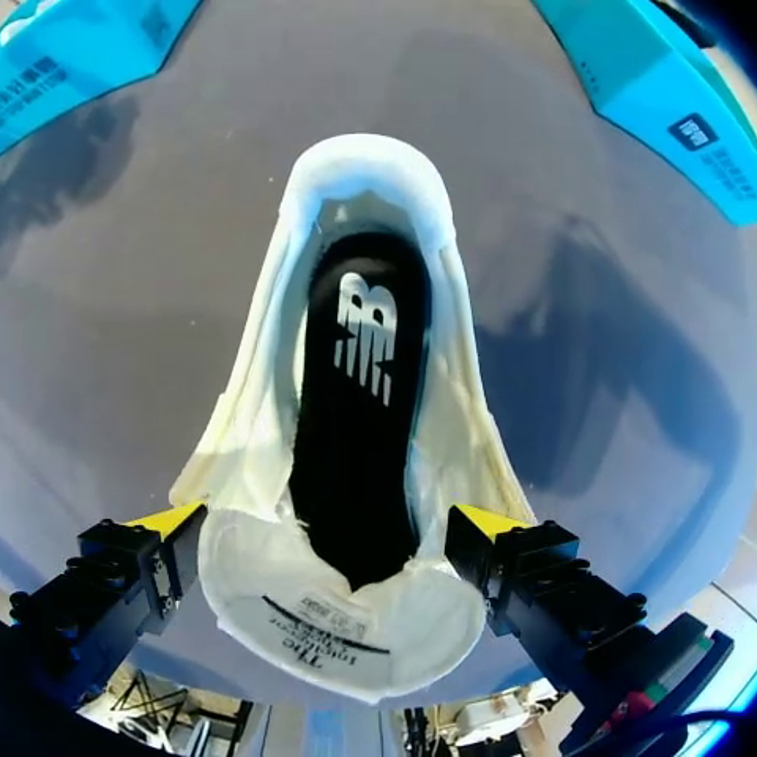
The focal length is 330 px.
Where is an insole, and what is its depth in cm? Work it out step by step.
Position in the image: (368, 298)
Endpoints: (300, 406), (413, 413)
Size in the image = sqrt((413 - 300)^2 + (413 - 406)^2) = 113 px
Physical size: about 5.3 cm
Depth = focal length * physical size / size in the image = 330 * 5.3 / 113 = 15.5 cm
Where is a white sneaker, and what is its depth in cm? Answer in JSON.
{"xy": [350, 324], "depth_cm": 15.1}
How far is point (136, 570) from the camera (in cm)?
5.9
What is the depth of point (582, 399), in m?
0.189
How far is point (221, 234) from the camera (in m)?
0.184
